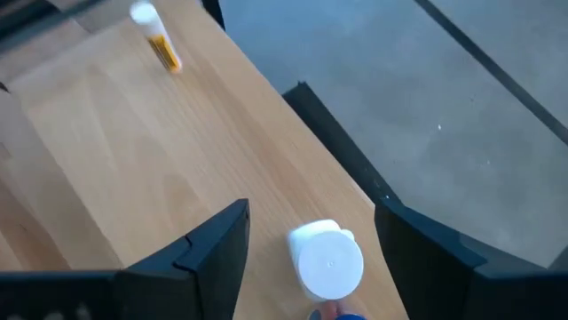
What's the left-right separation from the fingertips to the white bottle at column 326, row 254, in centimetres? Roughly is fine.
That's 1 cm right.
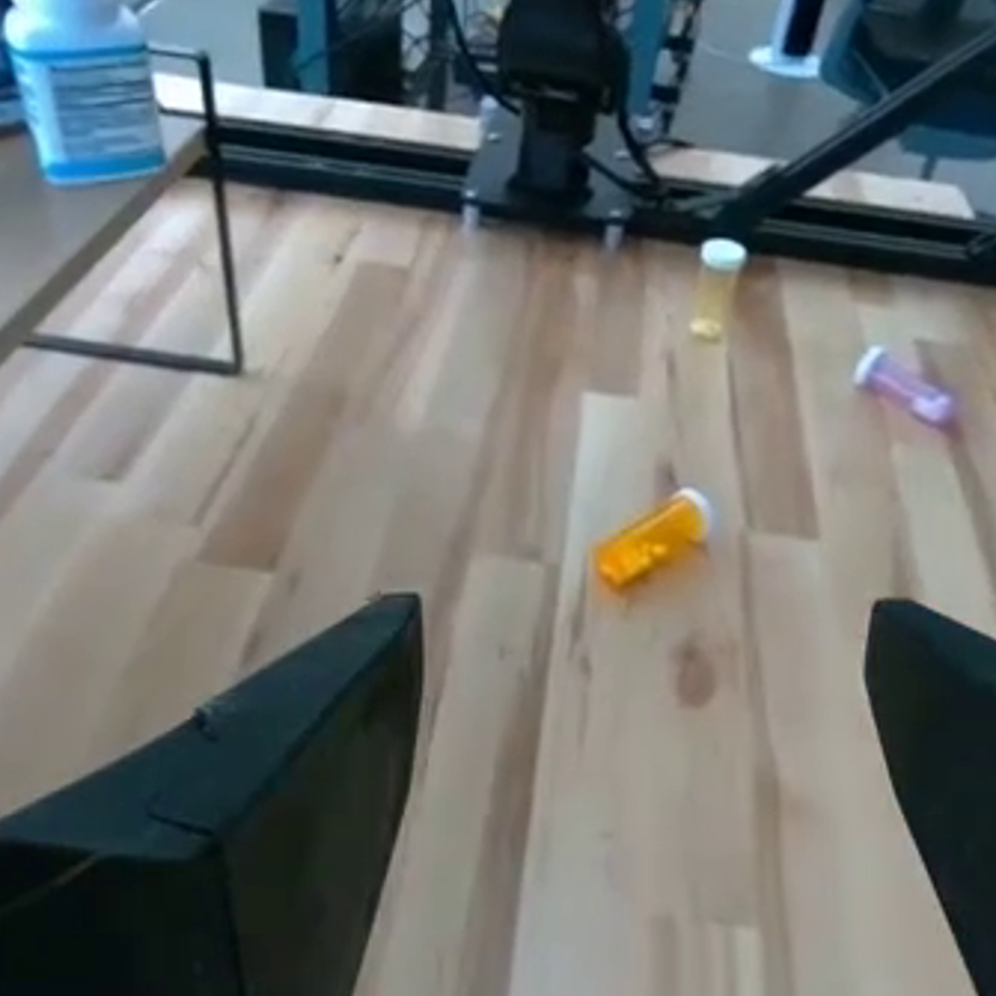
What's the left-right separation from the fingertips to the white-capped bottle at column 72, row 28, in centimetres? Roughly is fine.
That's 21 cm left.
